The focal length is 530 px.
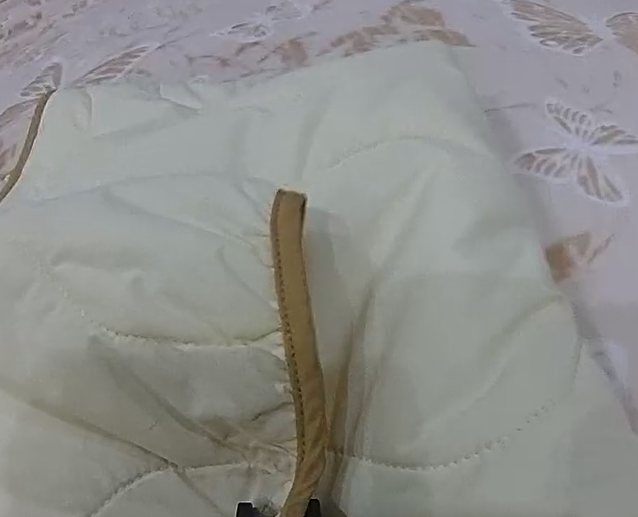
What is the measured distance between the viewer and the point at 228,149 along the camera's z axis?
18.8cm

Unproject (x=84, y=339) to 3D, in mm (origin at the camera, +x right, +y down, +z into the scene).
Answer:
(-55, 17, 116)

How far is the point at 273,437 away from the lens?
0.117 m

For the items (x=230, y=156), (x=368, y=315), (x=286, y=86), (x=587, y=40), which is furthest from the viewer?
(x=587, y=40)

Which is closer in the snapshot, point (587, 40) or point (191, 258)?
point (191, 258)

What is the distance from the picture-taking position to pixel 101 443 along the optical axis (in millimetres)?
110

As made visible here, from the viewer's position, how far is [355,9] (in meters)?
0.349

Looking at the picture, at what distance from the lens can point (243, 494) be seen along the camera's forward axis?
0.111m

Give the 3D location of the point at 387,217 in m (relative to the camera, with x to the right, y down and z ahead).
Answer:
(0.018, -0.011, 0.145)

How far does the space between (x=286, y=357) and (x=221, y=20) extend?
347 mm

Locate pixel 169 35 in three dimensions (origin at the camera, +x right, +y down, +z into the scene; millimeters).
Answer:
(-113, -184, 393)

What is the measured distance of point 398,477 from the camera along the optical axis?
4.15 inches

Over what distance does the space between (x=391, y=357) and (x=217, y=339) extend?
1.58 inches

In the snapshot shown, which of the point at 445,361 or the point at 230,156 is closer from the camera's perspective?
the point at 445,361

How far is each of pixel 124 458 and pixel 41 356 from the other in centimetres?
3.2

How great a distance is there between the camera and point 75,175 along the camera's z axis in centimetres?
20.7

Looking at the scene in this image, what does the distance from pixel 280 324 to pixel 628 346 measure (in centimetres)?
10.6

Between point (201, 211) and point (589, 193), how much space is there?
144 millimetres

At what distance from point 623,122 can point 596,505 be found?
0.636ft

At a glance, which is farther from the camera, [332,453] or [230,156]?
[230,156]

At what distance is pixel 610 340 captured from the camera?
0.480ft

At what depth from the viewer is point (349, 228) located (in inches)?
5.71

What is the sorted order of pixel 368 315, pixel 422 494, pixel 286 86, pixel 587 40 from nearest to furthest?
pixel 422 494 < pixel 368 315 < pixel 286 86 < pixel 587 40
